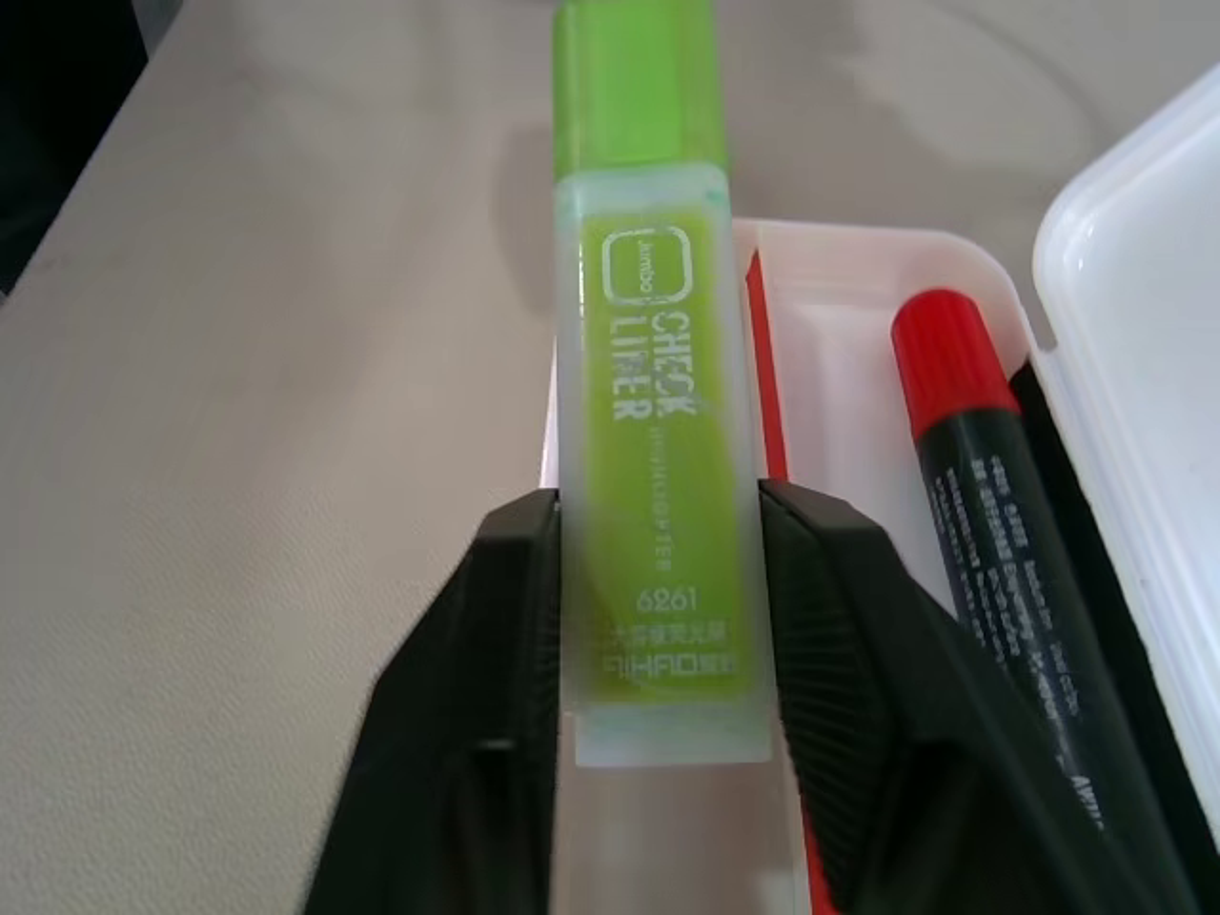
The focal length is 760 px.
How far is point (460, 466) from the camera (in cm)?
14.2
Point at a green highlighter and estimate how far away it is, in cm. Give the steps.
Position in the image: (654, 363)
Edge pixels: (563, 384), (744, 379)
Span in the image = √((744 - 563)² + (384 - 379)²) = 181 px
True span ≈ 2.4 cm
Distance from the camera = focal length · true span / span in the image = 760 · 2.4 / 181 = 10.1 cm
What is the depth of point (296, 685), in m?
0.12
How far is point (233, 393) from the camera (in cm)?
15.0
